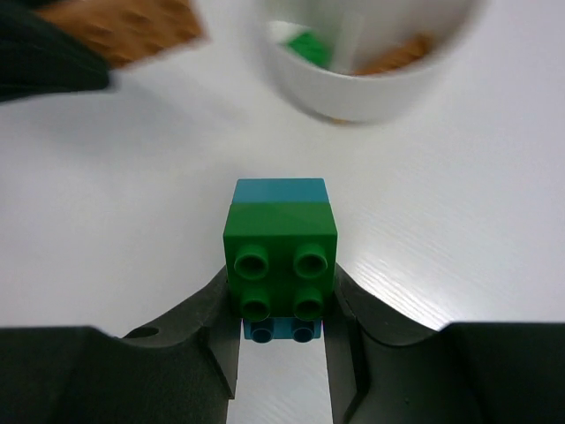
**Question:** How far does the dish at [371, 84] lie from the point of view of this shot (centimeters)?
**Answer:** 21.1 cm

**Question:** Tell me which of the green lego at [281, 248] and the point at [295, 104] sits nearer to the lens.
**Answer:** The green lego at [281, 248]

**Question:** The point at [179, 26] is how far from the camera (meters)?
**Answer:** 0.146 m

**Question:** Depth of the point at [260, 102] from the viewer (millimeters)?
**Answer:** 312 mm

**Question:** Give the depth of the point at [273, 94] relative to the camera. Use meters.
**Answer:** 0.311 m

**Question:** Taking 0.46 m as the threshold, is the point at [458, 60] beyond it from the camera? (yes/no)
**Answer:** No

